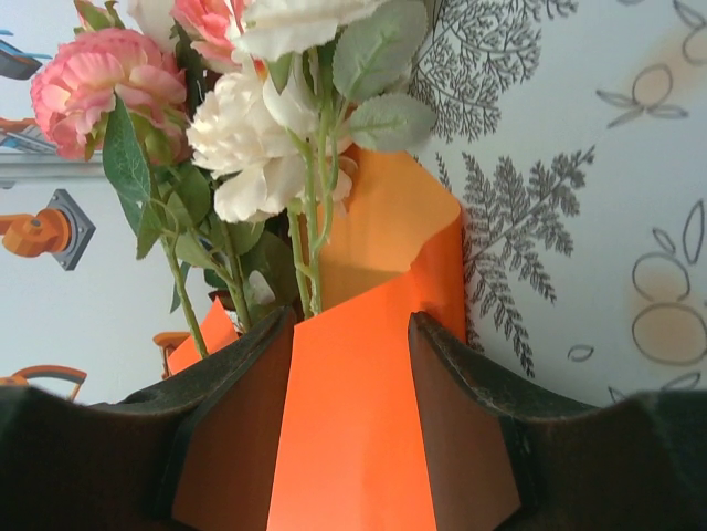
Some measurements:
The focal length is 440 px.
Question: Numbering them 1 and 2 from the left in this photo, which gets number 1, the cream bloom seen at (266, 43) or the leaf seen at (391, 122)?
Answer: The cream bloom

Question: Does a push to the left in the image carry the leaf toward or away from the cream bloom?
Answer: Toward

